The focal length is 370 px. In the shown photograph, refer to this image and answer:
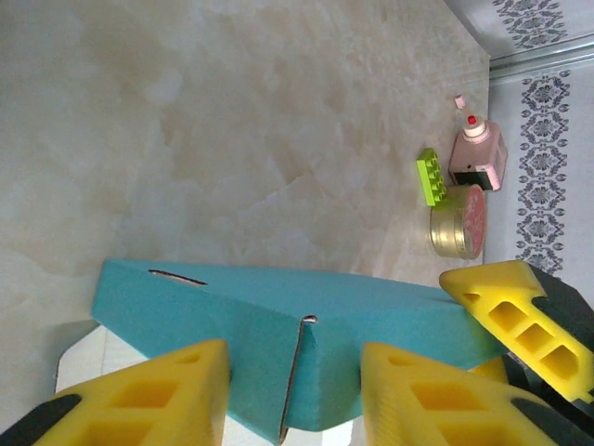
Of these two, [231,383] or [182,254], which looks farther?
[182,254]

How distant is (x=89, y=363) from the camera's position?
6.71 inches

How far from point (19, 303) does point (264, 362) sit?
123 millimetres

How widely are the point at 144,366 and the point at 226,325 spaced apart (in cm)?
2.9

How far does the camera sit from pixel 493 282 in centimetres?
15.1

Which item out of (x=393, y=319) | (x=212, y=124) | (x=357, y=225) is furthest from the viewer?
(x=357, y=225)

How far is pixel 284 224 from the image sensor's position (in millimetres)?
265

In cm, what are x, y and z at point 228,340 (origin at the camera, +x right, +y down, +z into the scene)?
(-1.7, 3.1, 9.9)

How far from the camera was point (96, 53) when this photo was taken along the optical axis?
0.549ft

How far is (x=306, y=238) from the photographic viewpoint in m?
0.283

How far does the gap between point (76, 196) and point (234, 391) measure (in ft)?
0.403

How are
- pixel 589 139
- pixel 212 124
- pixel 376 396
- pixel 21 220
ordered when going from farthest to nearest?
pixel 589 139, pixel 212 124, pixel 21 220, pixel 376 396

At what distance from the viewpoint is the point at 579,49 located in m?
0.595

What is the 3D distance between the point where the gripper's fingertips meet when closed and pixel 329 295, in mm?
41

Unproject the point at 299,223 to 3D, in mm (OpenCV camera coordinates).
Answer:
(6, -2, 276)

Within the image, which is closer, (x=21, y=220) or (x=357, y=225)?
(x=21, y=220)

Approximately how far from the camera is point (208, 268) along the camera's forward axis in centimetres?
18.5

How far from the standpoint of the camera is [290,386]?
8.3 centimetres

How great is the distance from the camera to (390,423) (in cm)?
6.8

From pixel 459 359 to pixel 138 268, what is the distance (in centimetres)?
13.3

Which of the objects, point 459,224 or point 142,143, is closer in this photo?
point 142,143

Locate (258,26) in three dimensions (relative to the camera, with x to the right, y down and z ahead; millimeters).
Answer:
(-21, -132, 239)

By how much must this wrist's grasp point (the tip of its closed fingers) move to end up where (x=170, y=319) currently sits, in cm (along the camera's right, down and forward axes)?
(-4.1, -0.3, 2.8)

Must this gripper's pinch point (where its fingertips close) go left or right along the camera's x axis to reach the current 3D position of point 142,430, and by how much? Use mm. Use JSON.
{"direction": "left", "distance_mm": 25}

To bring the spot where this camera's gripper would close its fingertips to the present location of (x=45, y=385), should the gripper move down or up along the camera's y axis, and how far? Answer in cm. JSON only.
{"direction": "down", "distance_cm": 3.5}

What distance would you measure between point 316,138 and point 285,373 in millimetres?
230

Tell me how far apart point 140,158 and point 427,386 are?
0.167 metres
